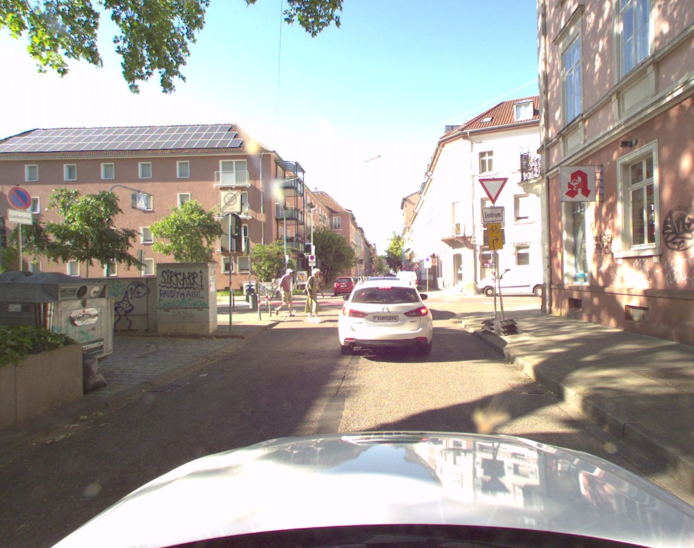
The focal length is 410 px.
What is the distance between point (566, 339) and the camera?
7.60 m

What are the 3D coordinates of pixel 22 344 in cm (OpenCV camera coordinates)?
(-360, 78, 497)

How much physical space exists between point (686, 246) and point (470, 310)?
10022 mm

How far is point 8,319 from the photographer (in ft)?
19.6

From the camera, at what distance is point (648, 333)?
7213 millimetres

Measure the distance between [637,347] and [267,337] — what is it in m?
8.29

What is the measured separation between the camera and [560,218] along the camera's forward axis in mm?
11187

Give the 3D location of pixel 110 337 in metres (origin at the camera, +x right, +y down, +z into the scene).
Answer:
(-3.92, 1.05, 7.27)

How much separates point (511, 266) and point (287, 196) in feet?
77.9

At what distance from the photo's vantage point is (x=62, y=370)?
5515 mm

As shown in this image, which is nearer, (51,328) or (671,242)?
(51,328)

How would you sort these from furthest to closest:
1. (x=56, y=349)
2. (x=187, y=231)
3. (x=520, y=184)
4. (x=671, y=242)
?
(x=187, y=231), (x=520, y=184), (x=671, y=242), (x=56, y=349)

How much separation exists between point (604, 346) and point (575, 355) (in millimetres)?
865

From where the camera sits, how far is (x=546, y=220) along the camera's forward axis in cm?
1194

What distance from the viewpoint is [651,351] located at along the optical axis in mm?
5886

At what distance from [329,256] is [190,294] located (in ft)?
109

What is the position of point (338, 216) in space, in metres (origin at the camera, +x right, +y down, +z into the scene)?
(-1.05, -9.89, 71.73)

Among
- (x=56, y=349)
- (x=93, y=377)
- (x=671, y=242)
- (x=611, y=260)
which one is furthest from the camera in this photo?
(x=611, y=260)

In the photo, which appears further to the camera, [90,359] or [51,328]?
[90,359]

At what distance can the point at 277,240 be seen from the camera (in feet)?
113

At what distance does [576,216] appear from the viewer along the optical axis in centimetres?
1090

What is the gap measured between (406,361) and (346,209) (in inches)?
2786
